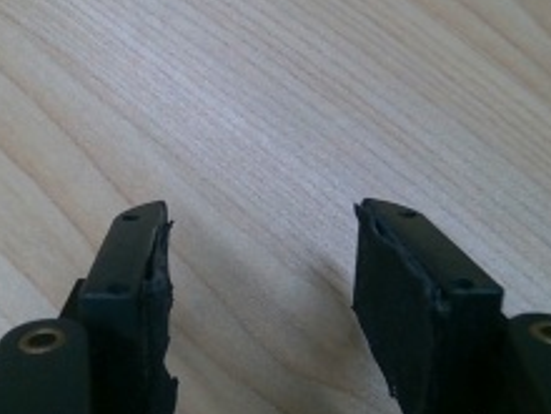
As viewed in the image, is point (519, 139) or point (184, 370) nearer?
point (184, 370)

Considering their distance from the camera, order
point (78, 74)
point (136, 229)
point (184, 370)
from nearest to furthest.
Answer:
1. point (136, 229)
2. point (184, 370)
3. point (78, 74)

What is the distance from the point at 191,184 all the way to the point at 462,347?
72 millimetres

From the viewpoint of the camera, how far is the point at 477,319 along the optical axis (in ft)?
0.230

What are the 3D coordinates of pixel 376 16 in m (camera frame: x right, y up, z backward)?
(0.026, 0.049, -0.145)

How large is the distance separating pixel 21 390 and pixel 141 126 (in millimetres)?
82

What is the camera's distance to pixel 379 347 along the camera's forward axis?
0.089 metres

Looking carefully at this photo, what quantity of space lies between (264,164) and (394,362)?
5.9cm

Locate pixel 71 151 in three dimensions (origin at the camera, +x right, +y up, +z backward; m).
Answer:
(-0.048, 0.013, -0.123)

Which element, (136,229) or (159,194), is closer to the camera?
(136,229)

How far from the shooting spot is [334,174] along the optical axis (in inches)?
5.06

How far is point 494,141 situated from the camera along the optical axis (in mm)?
136

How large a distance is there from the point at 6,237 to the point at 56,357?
0.212ft

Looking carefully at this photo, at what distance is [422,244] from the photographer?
81 mm

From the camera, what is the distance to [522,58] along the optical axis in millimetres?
144

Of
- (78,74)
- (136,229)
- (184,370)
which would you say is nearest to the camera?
(136,229)

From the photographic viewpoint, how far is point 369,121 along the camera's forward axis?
0.134 metres

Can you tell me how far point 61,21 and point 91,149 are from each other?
0.038m

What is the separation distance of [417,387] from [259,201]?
0.194 feet

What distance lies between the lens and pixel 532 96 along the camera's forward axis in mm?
141

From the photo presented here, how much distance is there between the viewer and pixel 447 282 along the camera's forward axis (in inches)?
2.79

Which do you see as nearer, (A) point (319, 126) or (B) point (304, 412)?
(B) point (304, 412)

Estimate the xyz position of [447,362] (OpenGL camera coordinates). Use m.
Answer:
(0.021, -0.020, -0.072)
